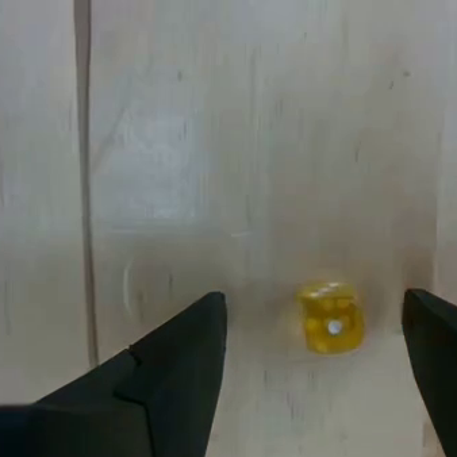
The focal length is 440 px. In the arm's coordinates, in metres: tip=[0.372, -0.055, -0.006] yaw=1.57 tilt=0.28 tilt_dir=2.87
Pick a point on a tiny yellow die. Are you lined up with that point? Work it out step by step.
Tiny yellow die: at (327, 318)
Spot straight below the gripper: (325, 314)
Offset right in the picture ≈ 0.001 m
Offset up in the picture ≈ -0.001 m
Picture right, in the arm's axes = (cos(yaw), sin(yaw)) = (cos(1.57), sin(1.57)) = (0.001, 1.000)
Picture up, in the arm's axes = (-sin(yaw), cos(yaw)) = (-1.000, 0.001)
Move = offset right · picture right + offset up · picture up = 0.001 · (0.001, 1.000) + (-0.001) · (-1.000, 0.001) = (0.001, 0.001) m
Goal = tip + move = (0.372, -0.055) + (0.001, 0.001) = (0.373, -0.054) m
Length of the move = √(0.001² + 0.001²) = 0.001 m
Lined up (within 0.02 m)? 0.001 < 0.02, so yes
